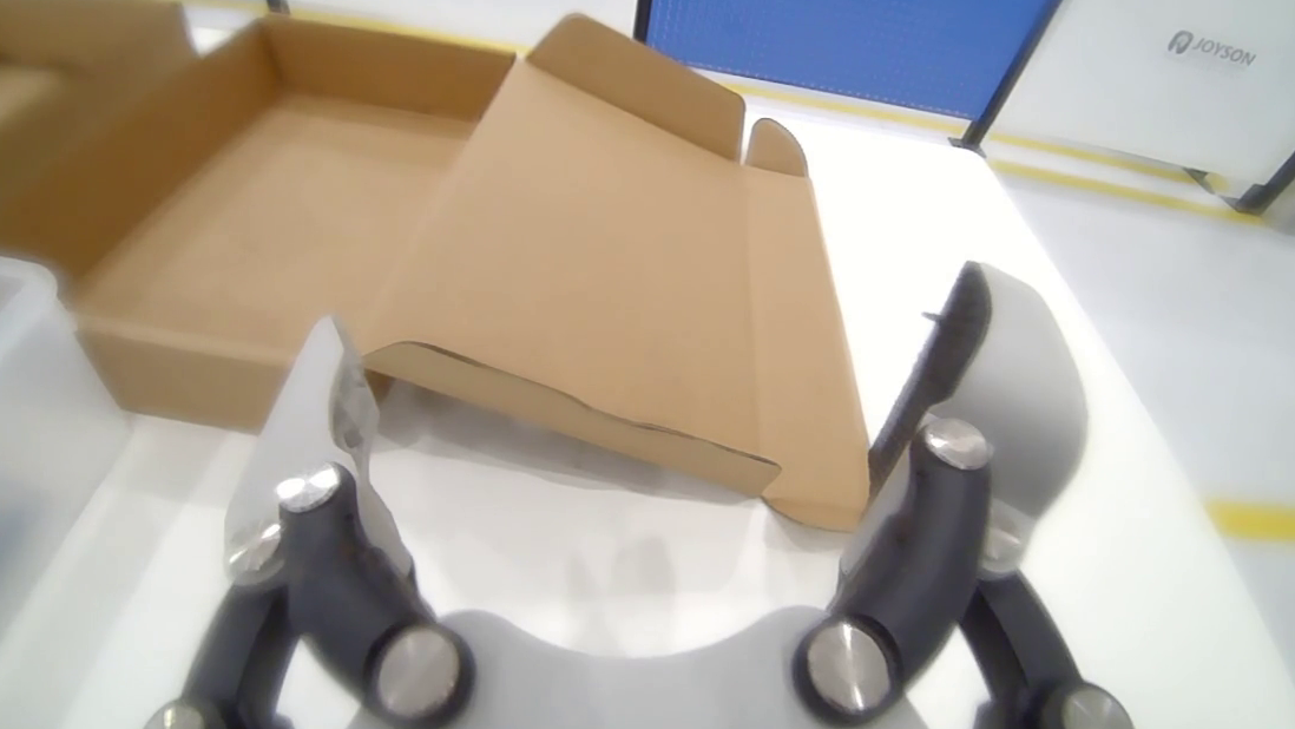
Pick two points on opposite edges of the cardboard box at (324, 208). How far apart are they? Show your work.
True size ≈ 48.4 cm
Edge pixels: (50, 162), (833, 294)
Apparent size = √((833 - 50)² + (294 - 162)²) = 794 px
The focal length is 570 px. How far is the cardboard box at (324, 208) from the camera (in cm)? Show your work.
Distance from the camera = focal length · true size / apparent size = 570 · 48.4 / 794 = 34.7 cm
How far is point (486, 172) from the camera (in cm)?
34.3
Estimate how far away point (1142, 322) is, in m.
1.82
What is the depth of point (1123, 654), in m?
0.26
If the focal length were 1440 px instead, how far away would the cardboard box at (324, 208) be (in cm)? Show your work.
Distance from the camera = focal length · true size / apparent size = 1440 · 48.4 / 794 = 87.8 cm
